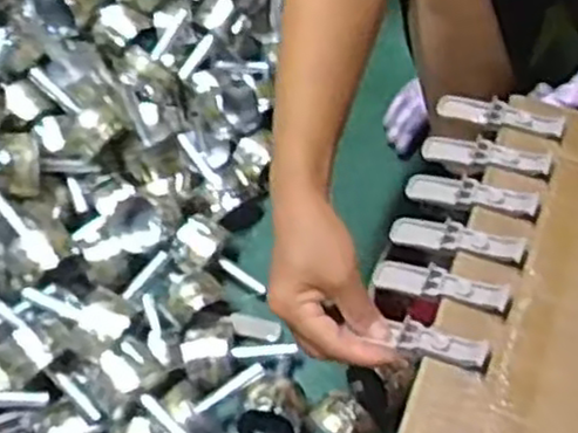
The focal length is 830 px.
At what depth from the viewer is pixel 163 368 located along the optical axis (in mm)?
799

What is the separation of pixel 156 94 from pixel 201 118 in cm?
6.1

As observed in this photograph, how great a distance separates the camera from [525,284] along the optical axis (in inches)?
22.35

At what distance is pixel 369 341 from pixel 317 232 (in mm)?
79

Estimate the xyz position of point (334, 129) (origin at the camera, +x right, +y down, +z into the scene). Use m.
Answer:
(0.033, -0.061, 0.580)

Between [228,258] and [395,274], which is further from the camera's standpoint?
[228,258]

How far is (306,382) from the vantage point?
841mm

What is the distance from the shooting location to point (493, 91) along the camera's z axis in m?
0.722

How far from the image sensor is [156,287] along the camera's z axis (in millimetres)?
901

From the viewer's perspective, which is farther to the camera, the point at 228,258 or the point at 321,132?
the point at 228,258

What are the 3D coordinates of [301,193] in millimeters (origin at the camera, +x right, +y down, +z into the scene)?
(10, -16, 559)

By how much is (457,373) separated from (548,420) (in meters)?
0.064

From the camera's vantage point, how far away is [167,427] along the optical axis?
766 mm

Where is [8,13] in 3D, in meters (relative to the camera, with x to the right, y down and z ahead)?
(-0.316, -0.235, 0.991)

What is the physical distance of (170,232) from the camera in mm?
875

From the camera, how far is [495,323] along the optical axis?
1.830 feet

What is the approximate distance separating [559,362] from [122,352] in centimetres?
40.3

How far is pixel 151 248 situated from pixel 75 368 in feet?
0.483

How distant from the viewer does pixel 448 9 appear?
0.666 meters

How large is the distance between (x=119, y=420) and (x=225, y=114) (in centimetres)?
35.4
